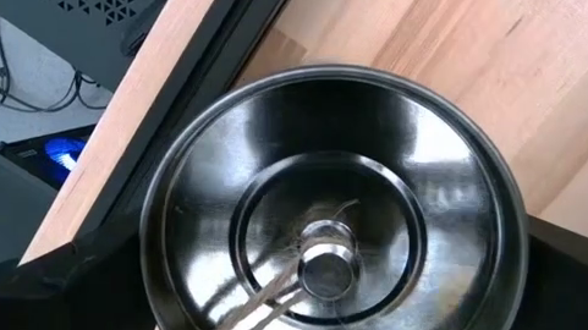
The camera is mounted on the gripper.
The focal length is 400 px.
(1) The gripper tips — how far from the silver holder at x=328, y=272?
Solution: 3.3 cm
